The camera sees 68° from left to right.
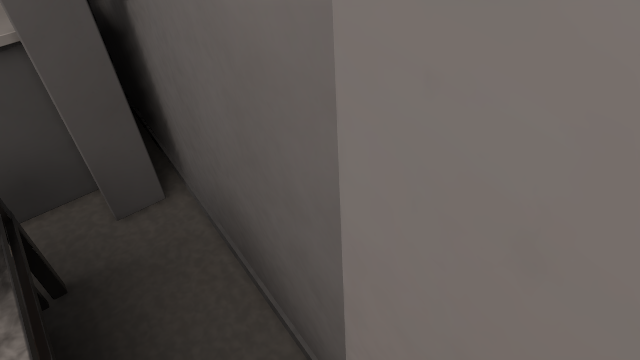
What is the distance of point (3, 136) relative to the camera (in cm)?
241.4

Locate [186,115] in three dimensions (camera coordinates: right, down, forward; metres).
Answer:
(-0.576, -0.278, 2.059)

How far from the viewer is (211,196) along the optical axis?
2.404 metres

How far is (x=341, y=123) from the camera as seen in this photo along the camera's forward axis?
0.258 m

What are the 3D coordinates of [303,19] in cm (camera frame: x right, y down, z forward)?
(-3.0, -28.7, 85.5)

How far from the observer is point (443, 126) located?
188 mm

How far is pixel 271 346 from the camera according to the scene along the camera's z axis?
211.0cm

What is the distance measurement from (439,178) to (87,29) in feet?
7.278

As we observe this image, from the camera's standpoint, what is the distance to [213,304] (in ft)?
7.482

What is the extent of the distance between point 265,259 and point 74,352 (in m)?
0.993

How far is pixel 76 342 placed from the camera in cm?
217.7

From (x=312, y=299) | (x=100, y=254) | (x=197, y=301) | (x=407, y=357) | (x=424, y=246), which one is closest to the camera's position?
(x=424, y=246)

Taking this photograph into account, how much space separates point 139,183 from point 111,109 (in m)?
0.490

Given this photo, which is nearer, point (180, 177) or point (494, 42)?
point (494, 42)

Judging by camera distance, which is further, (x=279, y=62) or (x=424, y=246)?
(x=279, y=62)

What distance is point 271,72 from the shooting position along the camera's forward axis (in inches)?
42.52

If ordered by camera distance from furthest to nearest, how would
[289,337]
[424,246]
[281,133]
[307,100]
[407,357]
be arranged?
1. [289,337]
2. [281,133]
3. [307,100]
4. [407,357]
5. [424,246]

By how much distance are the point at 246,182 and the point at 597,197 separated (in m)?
1.591

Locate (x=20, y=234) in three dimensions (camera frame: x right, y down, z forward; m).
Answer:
(-1.282, 0.233, 2.045)

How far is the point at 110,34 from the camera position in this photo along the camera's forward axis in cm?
289.2

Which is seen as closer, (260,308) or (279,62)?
(279,62)

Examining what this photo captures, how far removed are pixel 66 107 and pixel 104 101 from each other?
16.5cm

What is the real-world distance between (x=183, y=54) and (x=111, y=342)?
1.363m
